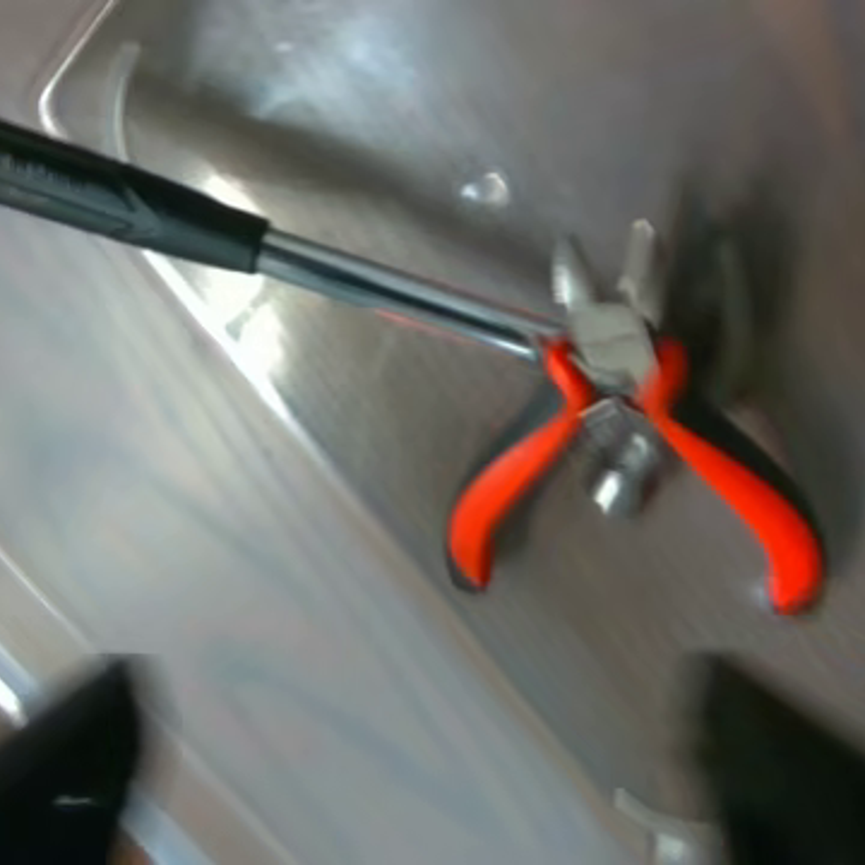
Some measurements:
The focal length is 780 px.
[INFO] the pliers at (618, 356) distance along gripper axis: 7 cm.
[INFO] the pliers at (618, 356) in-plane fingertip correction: 4 cm to the right, 2 cm up.
